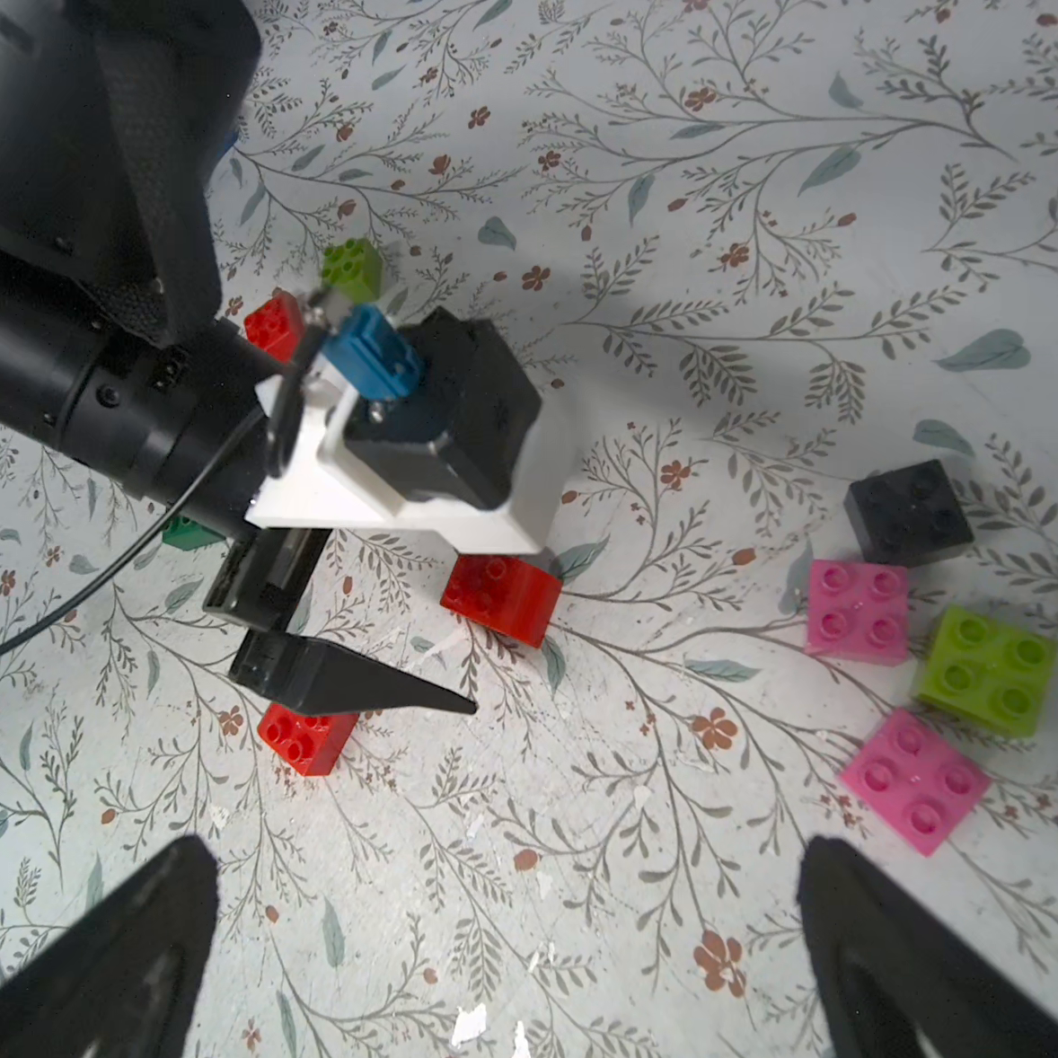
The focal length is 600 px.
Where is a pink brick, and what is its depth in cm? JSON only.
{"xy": [914, 779], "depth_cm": 19.9}
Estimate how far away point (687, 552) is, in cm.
26.9
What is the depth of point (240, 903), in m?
0.29
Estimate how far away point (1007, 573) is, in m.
0.22
